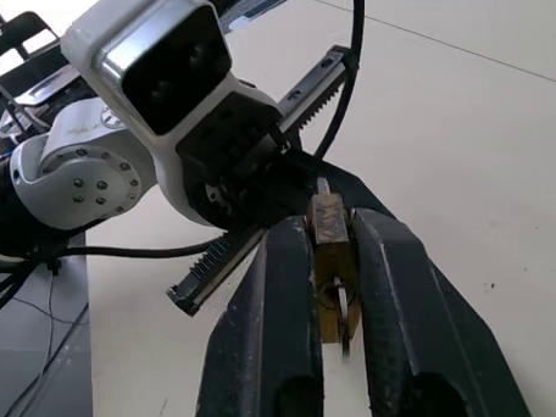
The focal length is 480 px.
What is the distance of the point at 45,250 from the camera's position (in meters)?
0.29

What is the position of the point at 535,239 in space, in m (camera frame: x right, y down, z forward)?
(0.135, 0.016, 0.249)

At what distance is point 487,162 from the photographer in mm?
302

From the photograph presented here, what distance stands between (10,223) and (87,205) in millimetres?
45

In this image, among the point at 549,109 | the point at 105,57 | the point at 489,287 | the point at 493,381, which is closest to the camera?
the point at 493,381

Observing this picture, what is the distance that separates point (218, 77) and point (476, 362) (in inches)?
5.11

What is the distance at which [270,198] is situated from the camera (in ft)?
0.60

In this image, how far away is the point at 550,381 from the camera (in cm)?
19.9

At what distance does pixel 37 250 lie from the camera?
0.935ft

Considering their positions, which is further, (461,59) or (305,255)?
(461,59)

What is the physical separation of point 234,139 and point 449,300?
0.12 metres

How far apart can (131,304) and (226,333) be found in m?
0.28

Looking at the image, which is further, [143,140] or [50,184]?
[50,184]

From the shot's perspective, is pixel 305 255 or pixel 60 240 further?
pixel 60 240

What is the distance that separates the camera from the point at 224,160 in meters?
0.18

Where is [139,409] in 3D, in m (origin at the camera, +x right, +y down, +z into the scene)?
(-0.077, 0.112, 0.273)

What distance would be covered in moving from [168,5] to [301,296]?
0.355 ft

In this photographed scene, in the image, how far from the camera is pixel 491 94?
354 millimetres

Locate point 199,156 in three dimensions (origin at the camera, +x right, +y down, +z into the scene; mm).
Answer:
(-28, -19, 174)

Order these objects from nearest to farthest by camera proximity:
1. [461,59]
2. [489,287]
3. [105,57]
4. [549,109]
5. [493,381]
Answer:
[493,381]
[105,57]
[489,287]
[549,109]
[461,59]

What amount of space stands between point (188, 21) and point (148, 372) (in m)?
0.22

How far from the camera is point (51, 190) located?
9.89 inches

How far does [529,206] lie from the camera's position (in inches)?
10.45
